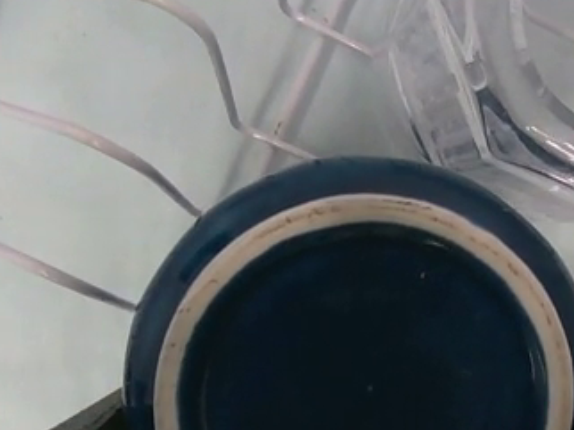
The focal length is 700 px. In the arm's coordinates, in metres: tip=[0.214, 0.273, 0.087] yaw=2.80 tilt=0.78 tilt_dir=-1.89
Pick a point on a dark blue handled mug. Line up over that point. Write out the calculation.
Dark blue handled mug: at (360, 368)
Going straight down, the gripper lands at: (360, 399)
Offset right in the picture ≈ 0.001 m
Offset up in the picture ≈ 0.012 m
Picture right, in the arm's axes = (cos(yaw), sin(yaw)) = (cos(2.80), sin(2.80)) = (-0.942, 0.335)
Picture up, in the arm's axes = (-sin(yaw), cos(yaw)) = (-0.335, -0.942)
Move = offset right × picture right + offset up × picture up = 0.001 × (-0.942, 0.335) + 0.012 × (-0.335, -0.942) = (-0.005, -0.011) m
Target = tip + move = (0.214, 0.273) + (-0.005, -0.011) = (0.209, 0.262) m
Length of the move = √((-0.005)² + (-0.011)²) = 0.012 m
Lined up already (within 0.02 m)? 0.012 < 0.02, so yes
